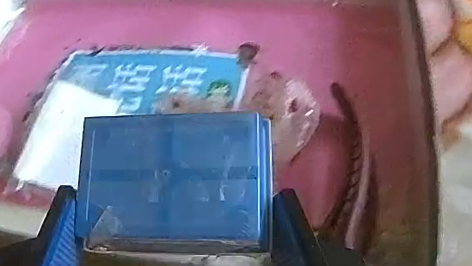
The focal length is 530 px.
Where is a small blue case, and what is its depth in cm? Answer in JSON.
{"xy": [177, 183], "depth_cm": 10.7}
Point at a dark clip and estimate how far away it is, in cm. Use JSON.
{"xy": [358, 188], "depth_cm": 20.5}
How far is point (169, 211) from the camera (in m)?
0.104
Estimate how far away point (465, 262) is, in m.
0.197
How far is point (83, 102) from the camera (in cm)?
29.6
